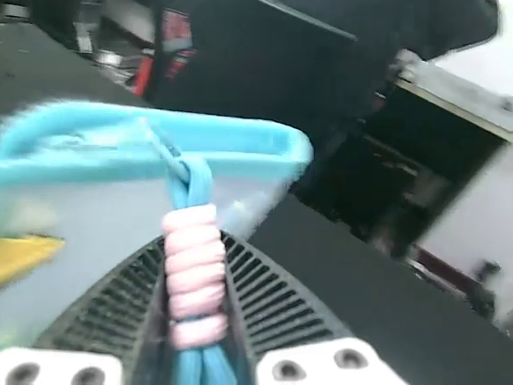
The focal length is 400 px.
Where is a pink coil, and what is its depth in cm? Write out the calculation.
Pixel: (193, 270)
Edge pixels: (191, 209), (201, 345)
Apparent size = √((201 - 191)² + (345 - 209)²) = 136 px
Physical size ≈ 3.8 cm
Distance from the camera = focal length × physical size / apparent size = 400 × 3.8 / 136 = 11.2 cm
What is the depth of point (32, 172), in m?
0.128
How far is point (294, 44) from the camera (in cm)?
72.9
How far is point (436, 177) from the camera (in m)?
1.484
